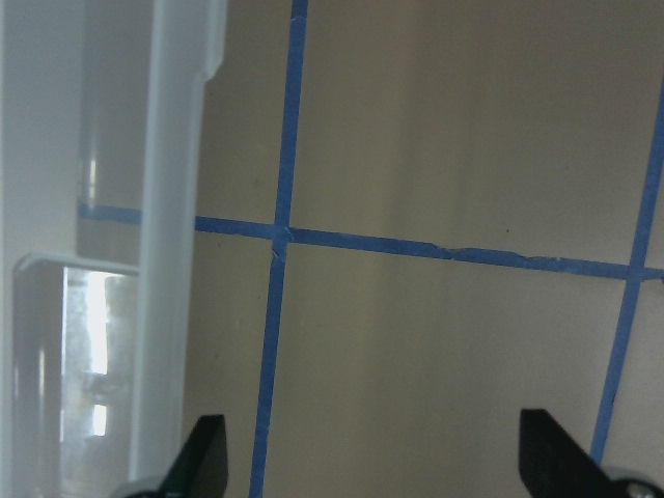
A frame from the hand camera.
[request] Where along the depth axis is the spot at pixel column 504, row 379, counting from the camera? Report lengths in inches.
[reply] 13.3 inches
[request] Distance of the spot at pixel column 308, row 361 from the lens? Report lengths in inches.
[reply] 13.4 inches
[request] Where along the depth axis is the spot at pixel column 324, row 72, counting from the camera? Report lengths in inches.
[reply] 12.1 inches
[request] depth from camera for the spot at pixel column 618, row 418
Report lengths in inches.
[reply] 13.4 inches
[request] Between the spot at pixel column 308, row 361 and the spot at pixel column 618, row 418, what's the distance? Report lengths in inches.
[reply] 8.8 inches
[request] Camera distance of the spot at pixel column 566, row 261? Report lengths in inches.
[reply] 12.7 inches
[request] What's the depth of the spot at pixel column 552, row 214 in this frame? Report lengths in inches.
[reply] 12.5 inches
